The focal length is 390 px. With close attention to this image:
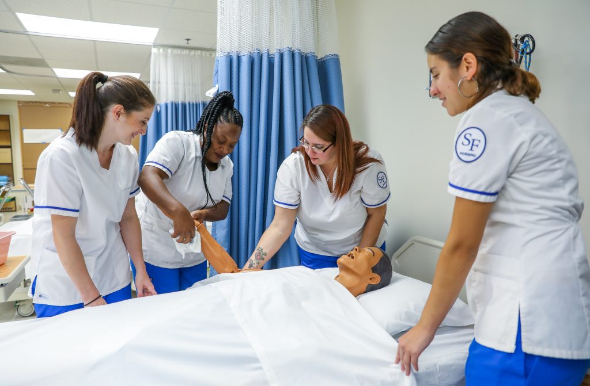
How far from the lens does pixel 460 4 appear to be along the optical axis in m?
1.67

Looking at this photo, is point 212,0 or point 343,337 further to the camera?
point 212,0

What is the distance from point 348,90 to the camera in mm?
2500

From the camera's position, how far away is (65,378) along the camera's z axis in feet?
2.97

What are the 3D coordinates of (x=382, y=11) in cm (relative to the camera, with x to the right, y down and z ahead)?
(48, -100, 213)

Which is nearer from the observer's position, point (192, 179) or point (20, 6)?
point (192, 179)

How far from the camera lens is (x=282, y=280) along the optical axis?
1354 mm

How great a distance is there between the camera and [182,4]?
10.8 feet

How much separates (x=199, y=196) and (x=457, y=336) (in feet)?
3.94

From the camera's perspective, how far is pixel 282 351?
3.48ft

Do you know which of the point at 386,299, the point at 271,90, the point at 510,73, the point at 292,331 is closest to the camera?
the point at 510,73

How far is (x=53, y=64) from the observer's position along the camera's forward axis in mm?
5418

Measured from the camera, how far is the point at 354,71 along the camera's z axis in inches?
95.4

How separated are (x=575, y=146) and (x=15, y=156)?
10940 millimetres

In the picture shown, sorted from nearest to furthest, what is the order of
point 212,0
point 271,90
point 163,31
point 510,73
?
point 510,73
point 271,90
point 212,0
point 163,31

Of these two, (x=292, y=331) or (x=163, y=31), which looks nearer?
(x=292, y=331)

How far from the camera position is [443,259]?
90cm

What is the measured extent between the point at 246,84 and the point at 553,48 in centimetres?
136

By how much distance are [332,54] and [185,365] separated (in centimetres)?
188

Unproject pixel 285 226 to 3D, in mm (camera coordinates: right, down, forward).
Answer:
(-45, 160, 1816)

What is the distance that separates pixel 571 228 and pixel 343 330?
0.67 meters

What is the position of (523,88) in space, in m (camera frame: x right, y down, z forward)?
(0.52, -0.24, 0.87)

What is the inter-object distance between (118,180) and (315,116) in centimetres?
82
